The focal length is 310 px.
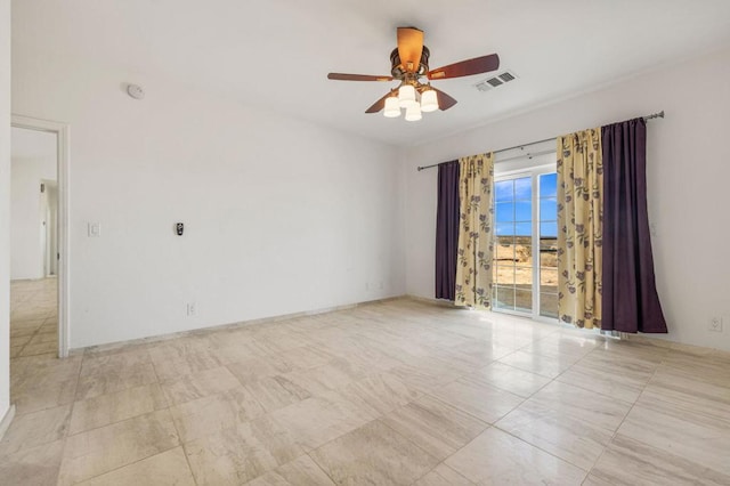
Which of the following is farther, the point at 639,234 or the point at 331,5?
the point at 639,234

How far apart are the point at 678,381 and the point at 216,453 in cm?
322

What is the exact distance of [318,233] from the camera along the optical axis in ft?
14.9

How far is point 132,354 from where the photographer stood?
9.48 feet

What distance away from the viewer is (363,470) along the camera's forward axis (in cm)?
144

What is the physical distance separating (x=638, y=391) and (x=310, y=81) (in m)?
3.89

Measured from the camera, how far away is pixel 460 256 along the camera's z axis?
4.55 m

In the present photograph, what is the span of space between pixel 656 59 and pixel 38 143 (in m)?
9.30

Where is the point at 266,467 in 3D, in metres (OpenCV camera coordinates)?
(-0.47, 1.07, 1.46)

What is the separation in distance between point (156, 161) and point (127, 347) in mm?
1927

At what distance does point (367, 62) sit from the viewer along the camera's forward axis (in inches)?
112

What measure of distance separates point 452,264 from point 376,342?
6.71 ft

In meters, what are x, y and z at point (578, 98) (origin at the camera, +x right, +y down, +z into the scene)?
(2.47, -1.67, 3.53)

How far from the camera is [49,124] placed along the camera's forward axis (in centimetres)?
276

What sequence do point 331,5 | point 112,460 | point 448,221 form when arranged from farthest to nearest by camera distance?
point 448,221, point 331,5, point 112,460

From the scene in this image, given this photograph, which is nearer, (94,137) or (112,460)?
(112,460)

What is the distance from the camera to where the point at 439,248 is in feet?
16.0

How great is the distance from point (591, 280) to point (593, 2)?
2.55 metres

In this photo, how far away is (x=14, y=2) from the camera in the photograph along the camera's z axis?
86.0 inches

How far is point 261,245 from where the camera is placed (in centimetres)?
399

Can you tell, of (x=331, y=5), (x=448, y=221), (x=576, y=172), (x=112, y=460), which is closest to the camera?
(x=112, y=460)

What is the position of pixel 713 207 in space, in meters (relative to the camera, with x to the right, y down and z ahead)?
(3.16, -0.33, 2.78)
